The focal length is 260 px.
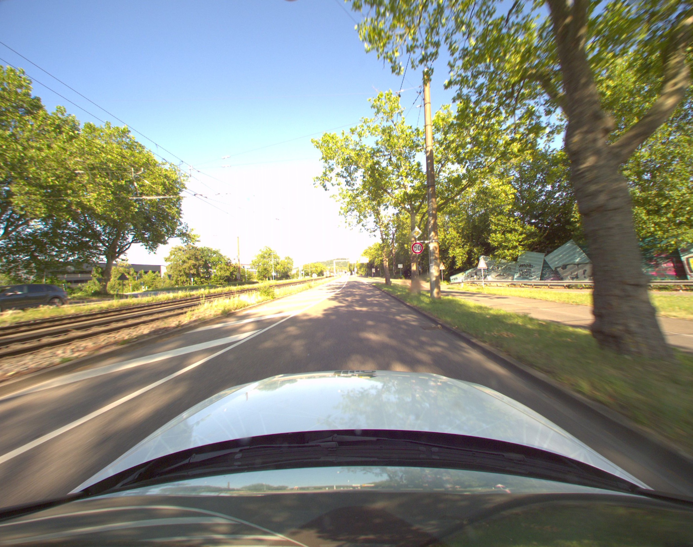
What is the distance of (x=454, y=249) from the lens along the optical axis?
1394 inches

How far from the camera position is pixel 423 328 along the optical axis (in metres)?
7.30

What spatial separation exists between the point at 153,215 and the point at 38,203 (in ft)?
38.8

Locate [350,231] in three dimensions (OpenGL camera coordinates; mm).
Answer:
(-97, 4308, -27660)

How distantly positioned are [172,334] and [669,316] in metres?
14.0

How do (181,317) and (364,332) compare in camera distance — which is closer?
(364,332)

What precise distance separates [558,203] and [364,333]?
2751cm

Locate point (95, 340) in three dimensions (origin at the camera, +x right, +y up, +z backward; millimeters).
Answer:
(-6362, -1694, -6449)

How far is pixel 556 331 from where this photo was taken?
6.22 meters

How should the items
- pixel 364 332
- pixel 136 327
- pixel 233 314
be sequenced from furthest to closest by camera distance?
1. pixel 233 314
2. pixel 136 327
3. pixel 364 332

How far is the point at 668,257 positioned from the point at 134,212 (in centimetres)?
4494

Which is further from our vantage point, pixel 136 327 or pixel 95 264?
pixel 95 264

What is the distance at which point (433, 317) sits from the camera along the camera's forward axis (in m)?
8.09

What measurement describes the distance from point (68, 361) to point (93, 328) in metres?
5.59

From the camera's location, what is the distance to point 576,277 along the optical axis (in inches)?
945

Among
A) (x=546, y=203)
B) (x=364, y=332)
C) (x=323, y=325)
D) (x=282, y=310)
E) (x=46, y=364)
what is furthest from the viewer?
(x=546, y=203)

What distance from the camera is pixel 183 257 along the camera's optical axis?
67.8m

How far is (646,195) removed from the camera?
17.5m

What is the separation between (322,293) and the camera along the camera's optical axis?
20.7m

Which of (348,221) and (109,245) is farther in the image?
(109,245)

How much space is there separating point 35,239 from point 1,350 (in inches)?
1143

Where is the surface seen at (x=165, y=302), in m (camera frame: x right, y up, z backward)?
(-12.33, -1.98, -17.18)

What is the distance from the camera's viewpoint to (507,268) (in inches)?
1183
